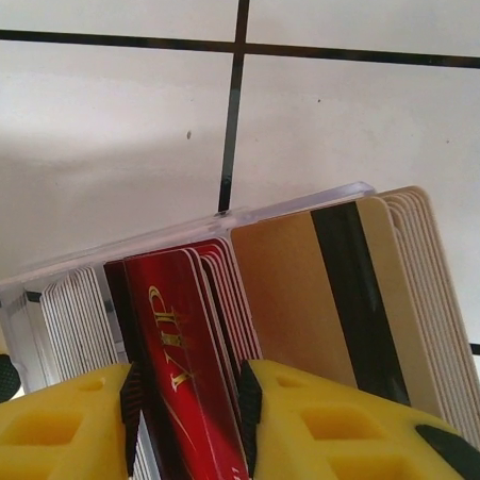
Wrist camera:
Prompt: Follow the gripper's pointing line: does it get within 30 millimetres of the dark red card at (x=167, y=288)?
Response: Yes.

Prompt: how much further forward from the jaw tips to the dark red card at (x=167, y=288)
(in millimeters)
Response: 13 millimetres.

